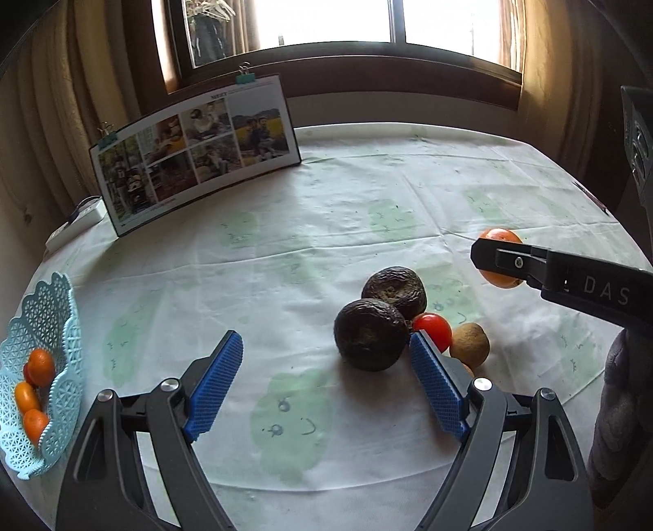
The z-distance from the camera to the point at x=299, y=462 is 0.101 metres.
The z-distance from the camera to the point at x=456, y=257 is 0.190 metres.
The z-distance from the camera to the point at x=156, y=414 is 0.053 metres.
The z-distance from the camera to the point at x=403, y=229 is 0.220 metres.
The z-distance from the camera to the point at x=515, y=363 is 0.121 metres.
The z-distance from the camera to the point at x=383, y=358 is 0.124 metres.
